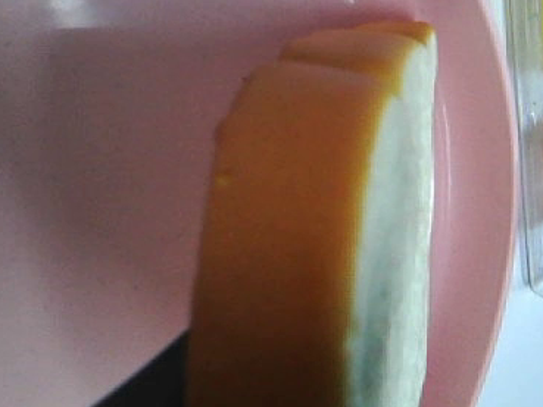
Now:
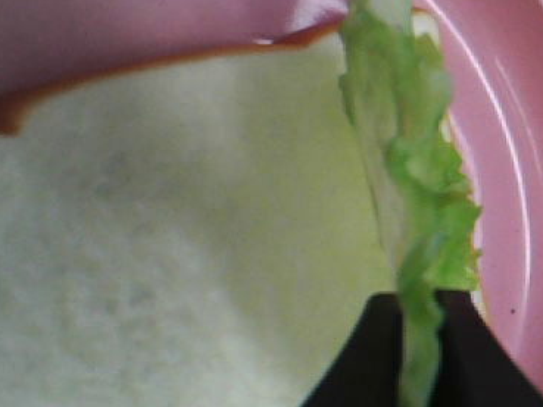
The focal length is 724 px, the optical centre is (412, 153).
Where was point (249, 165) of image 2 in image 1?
hidden
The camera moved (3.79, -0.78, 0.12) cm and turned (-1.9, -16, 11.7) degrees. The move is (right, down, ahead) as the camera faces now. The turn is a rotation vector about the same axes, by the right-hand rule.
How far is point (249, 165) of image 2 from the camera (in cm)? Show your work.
Same point in image 1: hidden, so can't triangulate
Estimated depth ≈ 14.9 cm
